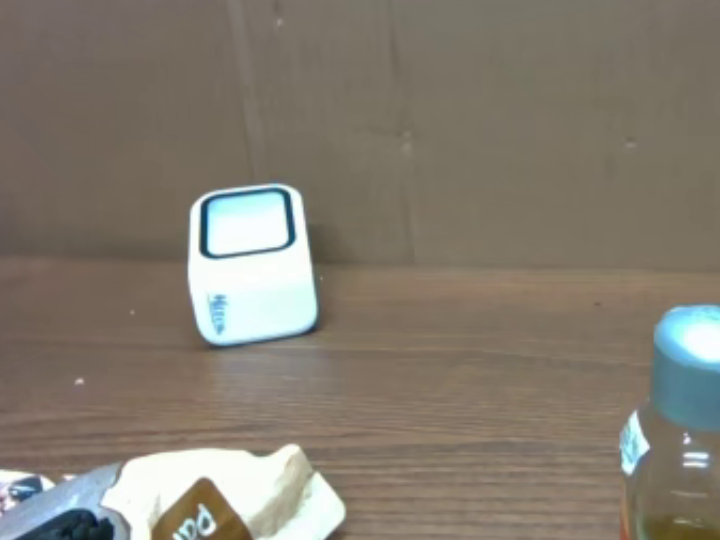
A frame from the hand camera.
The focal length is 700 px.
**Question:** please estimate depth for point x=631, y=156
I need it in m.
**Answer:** roughly 0.551 m

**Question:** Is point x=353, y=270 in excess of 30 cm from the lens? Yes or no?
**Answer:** yes

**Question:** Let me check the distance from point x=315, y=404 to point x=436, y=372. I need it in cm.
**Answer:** roughly 8.5 cm

